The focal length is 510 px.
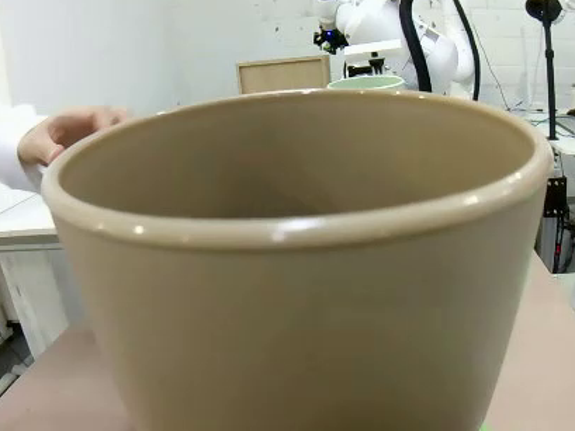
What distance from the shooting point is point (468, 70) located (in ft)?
5.739

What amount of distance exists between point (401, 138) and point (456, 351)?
0.184ft

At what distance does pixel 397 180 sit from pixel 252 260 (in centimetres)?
6.7

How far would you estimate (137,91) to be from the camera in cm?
267.0

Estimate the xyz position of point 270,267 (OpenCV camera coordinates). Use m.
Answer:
(-0.002, 0.006, 0.054)

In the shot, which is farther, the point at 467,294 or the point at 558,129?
the point at 558,129

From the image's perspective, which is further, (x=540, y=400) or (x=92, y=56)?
(x=92, y=56)

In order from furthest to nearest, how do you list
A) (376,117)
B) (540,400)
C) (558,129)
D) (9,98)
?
1. (558,129)
2. (9,98)
3. (540,400)
4. (376,117)

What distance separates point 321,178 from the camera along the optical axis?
12.0cm

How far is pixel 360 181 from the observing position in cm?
11.8

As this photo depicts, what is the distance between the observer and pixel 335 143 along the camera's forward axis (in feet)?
0.384

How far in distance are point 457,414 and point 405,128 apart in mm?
61

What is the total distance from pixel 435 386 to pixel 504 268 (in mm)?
19

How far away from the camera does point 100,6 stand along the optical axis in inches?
91.50

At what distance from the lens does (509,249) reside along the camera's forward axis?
0.063 metres

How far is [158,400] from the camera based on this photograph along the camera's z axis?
0.070 meters

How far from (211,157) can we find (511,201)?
0.237 feet

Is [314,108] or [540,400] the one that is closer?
[314,108]

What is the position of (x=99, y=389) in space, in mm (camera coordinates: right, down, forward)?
(-185, 171, 459)

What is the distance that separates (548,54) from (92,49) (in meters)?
2.031

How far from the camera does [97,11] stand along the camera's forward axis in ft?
7.519

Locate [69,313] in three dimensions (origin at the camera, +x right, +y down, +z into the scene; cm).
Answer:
(-92.5, 41.1, 200.3)

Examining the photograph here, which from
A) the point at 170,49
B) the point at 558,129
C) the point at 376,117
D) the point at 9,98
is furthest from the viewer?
the point at 170,49
